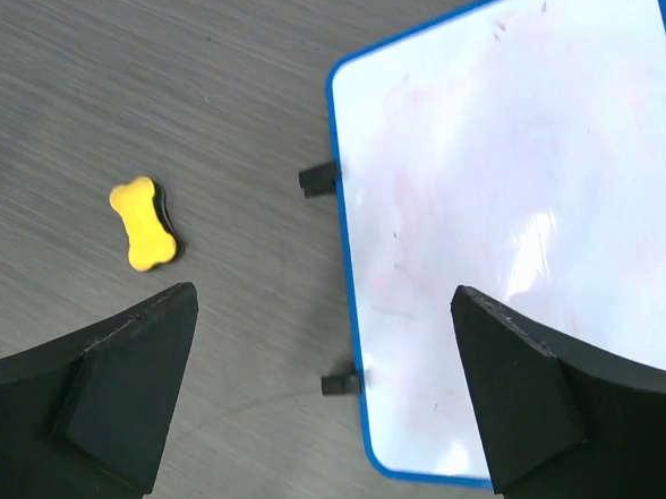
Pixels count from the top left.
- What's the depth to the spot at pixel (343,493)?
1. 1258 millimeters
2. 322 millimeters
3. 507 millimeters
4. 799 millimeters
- 2
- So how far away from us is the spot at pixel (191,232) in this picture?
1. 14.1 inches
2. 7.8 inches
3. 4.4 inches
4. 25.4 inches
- 1
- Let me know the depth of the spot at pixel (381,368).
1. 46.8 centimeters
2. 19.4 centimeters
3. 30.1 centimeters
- 3
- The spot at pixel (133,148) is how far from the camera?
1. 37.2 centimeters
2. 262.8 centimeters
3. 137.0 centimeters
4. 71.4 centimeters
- 1
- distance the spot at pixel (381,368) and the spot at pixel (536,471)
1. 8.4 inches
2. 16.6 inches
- 1
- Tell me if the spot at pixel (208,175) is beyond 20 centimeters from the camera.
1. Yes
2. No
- 1
